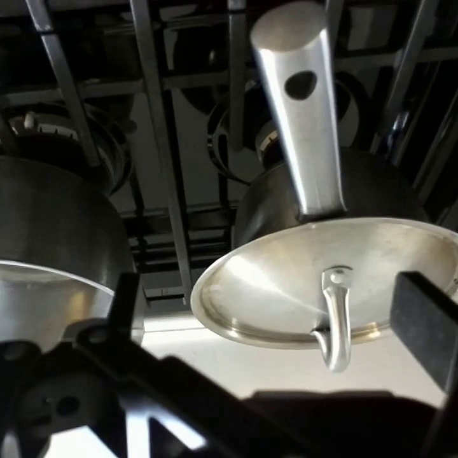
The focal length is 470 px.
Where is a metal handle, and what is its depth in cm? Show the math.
Position in the image: (338, 277)
Endpoints: (330, 369), (332, 268)
Size in pixels = √((332 - 330)² + (369 - 268)²) = 101 px
Physical size ≈ 6.7 cm
Distance from the camera = focal length · physical size / size in pixels = 470 · 6.7 / 101 = 31.2 cm
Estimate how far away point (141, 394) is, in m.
0.090
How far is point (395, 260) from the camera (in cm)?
29.2
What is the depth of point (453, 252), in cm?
28.5
